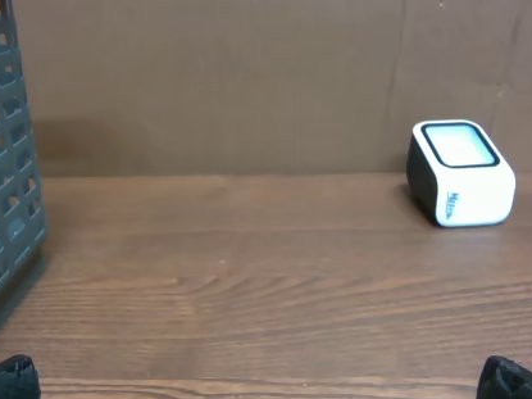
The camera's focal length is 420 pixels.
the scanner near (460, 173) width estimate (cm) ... 11.7
